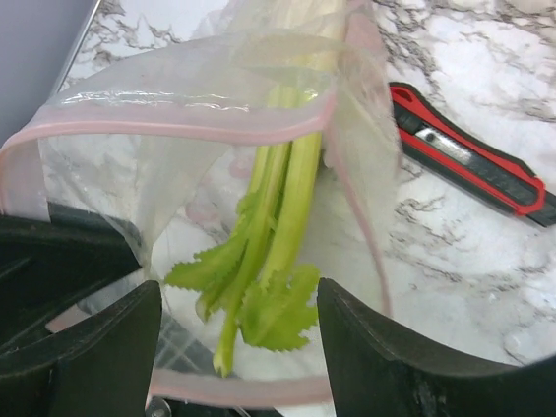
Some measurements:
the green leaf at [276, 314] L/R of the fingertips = right
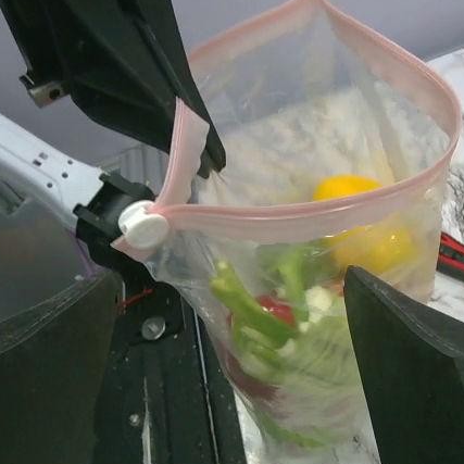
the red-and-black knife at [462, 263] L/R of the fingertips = right
